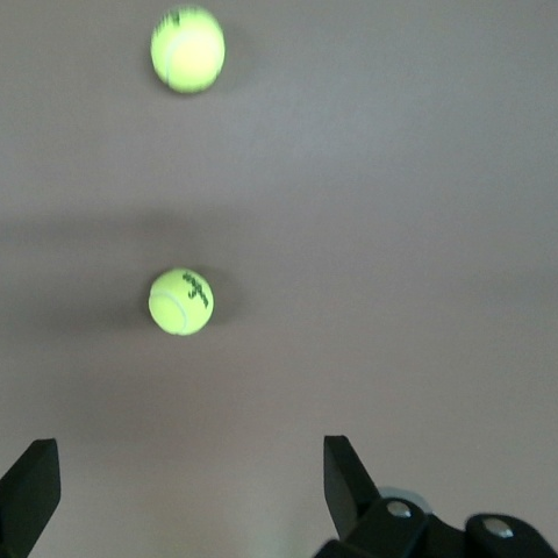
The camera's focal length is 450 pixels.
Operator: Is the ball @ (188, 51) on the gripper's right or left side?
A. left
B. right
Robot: A
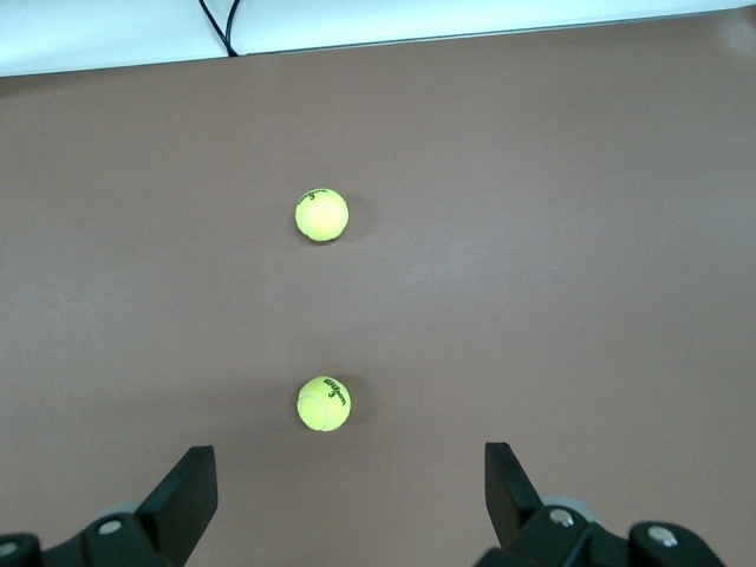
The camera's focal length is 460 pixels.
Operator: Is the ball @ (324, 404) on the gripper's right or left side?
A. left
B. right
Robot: A
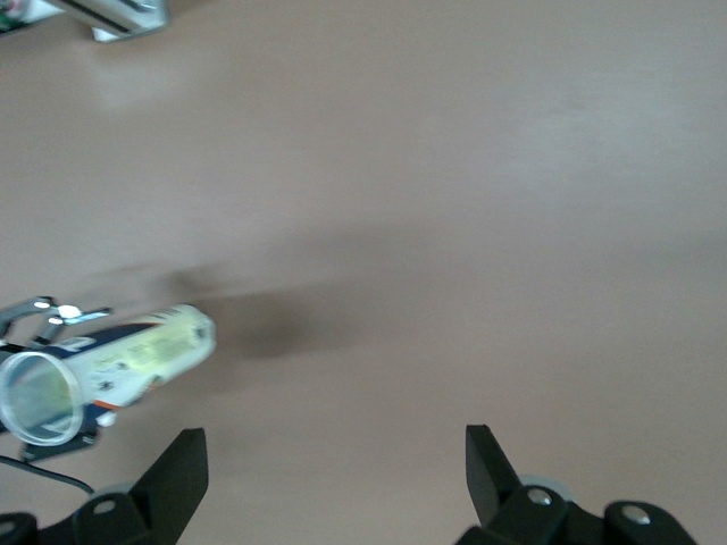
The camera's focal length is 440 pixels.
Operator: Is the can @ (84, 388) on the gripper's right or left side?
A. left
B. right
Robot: A
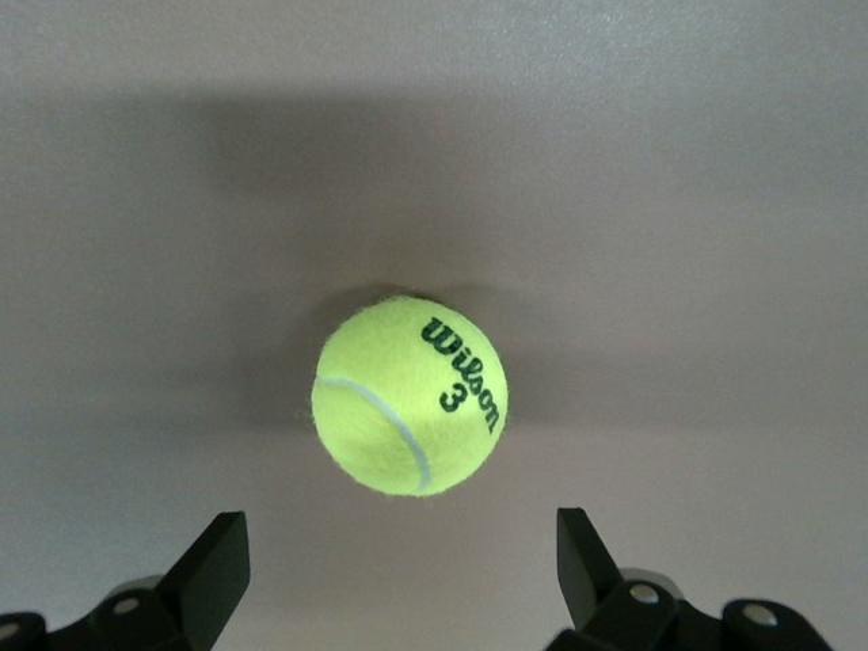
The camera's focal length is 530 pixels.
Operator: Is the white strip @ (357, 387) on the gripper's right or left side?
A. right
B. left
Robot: B
